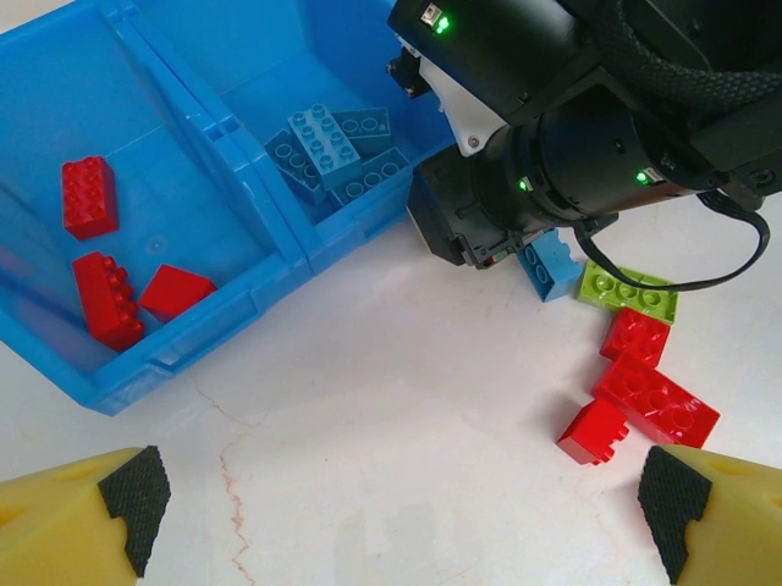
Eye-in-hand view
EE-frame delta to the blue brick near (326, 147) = 2 inches to the left, 1 inch up and 11 inches forward
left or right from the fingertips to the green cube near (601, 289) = right
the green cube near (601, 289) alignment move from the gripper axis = 6 inches to the right, then 3 inches down
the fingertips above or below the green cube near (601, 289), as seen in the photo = below
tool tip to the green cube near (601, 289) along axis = 9 inches
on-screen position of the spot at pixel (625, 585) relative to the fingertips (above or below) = below
